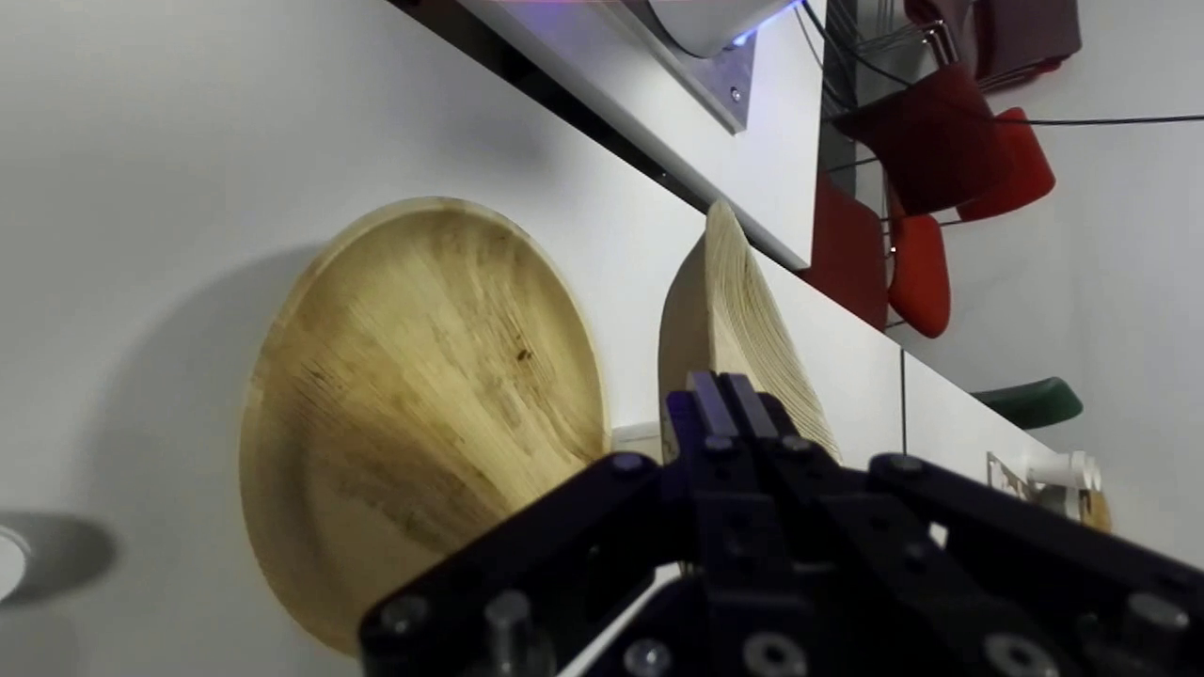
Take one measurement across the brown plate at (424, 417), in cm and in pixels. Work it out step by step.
True span ≈ 22.8 cm
Edge pixels: (245, 523), (558, 275)
Apparent span = sqrt((558 - 245)^2 + (523 - 275)^2) = 399 px
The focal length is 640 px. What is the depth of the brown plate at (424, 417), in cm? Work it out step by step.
Distance from the camera = focal length * true span / apparent span = 640 * 22.8 / 399 = 36.6 cm
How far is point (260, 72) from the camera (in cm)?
34.8
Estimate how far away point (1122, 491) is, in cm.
202.6
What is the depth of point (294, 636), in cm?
32.8
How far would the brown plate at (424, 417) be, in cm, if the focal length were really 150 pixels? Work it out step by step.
Distance from the camera = focal length * true span / apparent span = 150 * 22.8 / 399 = 8.6 cm
